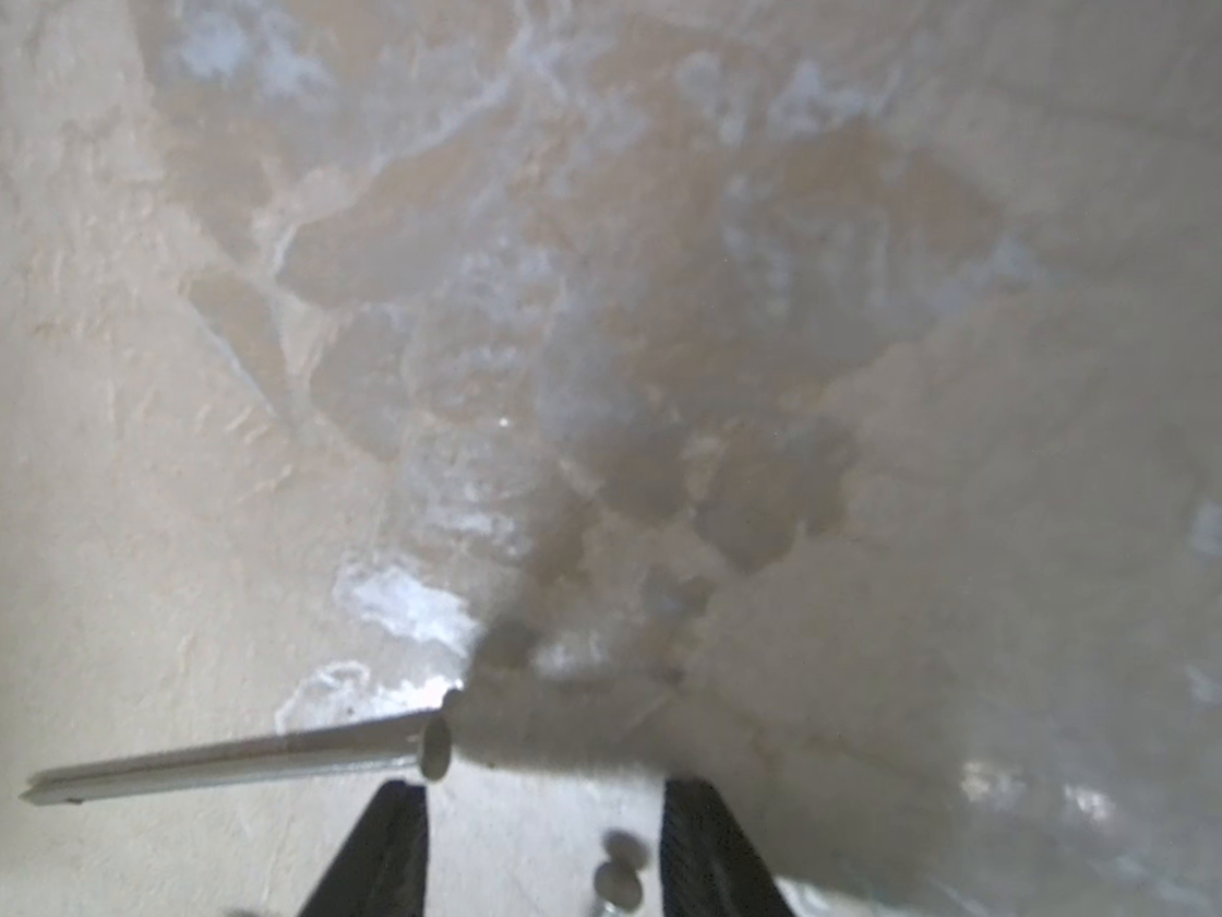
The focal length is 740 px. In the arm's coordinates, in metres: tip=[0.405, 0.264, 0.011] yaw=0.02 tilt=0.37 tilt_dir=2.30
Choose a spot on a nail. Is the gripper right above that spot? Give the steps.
Nail: pixel (619, 890)
Where the gripper would land: (562, 793)
Offset right in the image: about 0.009 m
Offset up in the image: about -0.013 m
Image right, in the arm's axes = (cos(yaw), sin(yaw)) = (cos(0.02), sin(0.02)) = (1.000, 0.020)
Image up, in the arm's axes = (-sin(yaw), cos(yaw)) = (-0.020, 1.000)
Move = offset right * image right + offset up * image up = 0.009 * (1.000, 0.020) + (-0.013) * (-0.020, 1.000) = (0.009, -0.013) m
Target = tip + move = (0.405, 0.264) + (0.009, -0.013) = (0.414, 0.251) m
Length of the move = sqrt(0.009^2 + (-0.013)^2) = 0.016 m
Lined up (within 0.02 m)? 0.016 < 0.02, so yes
